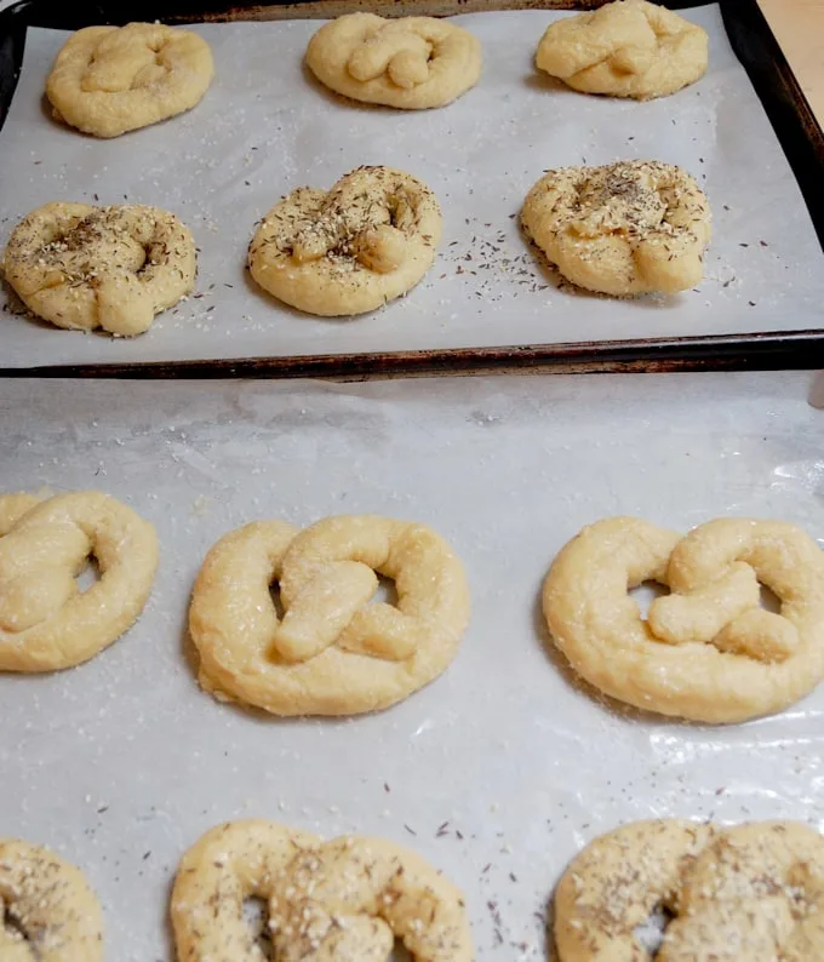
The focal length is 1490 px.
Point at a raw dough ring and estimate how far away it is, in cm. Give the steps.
Location: (327, 614)
Endpoints: (192, 629), (468, 600)
Apparent span = √((468 - 192)² + (629 - 600)²) = 278 px
Physical span ≈ 9.8 cm
Depth = focal length × physical span / apparent span = 1490 × 9.8 / 278 = 52.5 cm
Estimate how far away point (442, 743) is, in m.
0.516
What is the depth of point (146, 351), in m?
0.616
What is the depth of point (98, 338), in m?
0.622
